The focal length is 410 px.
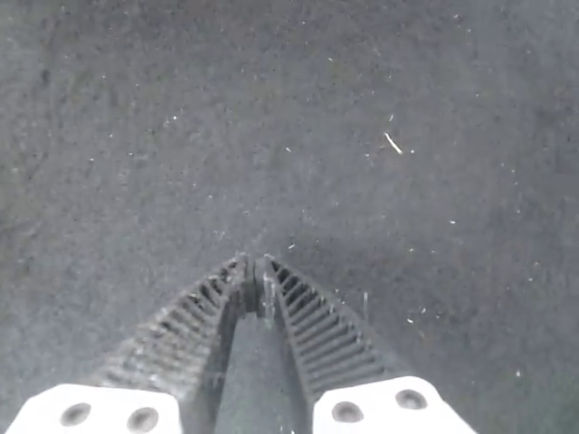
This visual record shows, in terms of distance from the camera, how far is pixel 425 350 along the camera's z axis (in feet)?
0.436

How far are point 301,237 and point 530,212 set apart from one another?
76 millimetres

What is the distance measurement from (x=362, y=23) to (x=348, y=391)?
0.121 metres

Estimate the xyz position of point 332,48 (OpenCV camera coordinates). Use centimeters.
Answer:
(1.7, -5.7, 14.4)

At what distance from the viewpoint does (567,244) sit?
13.4 centimetres

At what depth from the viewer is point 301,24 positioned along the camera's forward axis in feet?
0.477

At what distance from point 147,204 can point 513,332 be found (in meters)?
0.128

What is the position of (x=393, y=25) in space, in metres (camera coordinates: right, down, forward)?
(0.038, -0.065, 0.144)

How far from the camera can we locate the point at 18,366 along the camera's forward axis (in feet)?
0.449

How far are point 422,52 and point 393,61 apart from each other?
1.0 cm

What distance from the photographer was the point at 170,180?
14.2 centimetres

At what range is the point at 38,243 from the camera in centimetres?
14.1

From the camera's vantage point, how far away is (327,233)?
0.452 feet

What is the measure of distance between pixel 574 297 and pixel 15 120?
0.199 metres

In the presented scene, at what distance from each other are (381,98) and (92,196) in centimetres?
10.5

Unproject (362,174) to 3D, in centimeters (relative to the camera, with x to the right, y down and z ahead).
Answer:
(2.6, -1.3, 13.9)

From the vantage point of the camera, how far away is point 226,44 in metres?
0.146

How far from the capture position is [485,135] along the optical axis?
13.9cm
